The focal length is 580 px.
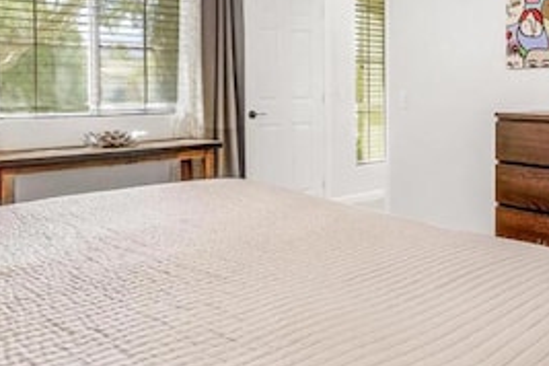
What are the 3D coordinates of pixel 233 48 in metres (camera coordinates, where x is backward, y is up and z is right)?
(-4.38, 1.05, -0.31)

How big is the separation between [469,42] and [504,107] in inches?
19.7

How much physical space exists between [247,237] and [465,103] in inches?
97.0

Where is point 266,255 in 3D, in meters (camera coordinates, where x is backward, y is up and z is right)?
(-1.55, -0.18, -0.02)

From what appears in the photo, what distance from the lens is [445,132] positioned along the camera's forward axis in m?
3.88

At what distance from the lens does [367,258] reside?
1.51 meters

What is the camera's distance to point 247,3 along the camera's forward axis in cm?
441

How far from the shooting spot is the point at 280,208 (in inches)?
82.8

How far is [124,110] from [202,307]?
10.3 ft

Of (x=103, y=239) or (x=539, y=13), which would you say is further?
(x=539, y=13)

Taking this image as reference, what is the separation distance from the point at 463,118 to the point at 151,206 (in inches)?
92.7

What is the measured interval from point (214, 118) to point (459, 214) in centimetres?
188

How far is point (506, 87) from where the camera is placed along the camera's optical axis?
3.42 metres

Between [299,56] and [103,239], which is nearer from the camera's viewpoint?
[103,239]

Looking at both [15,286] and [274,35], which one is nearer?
[15,286]

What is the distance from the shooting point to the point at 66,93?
387 centimetres

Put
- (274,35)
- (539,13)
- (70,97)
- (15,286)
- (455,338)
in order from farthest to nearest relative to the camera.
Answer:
(274,35) → (70,97) → (539,13) → (15,286) → (455,338)

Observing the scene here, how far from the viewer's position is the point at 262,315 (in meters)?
1.15

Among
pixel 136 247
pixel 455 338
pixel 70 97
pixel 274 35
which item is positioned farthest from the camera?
pixel 274 35

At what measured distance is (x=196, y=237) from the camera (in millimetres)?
1752

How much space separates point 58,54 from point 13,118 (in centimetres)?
50

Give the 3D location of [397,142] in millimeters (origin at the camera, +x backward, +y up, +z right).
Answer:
(-4255, 313, 931)

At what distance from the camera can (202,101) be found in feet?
13.9
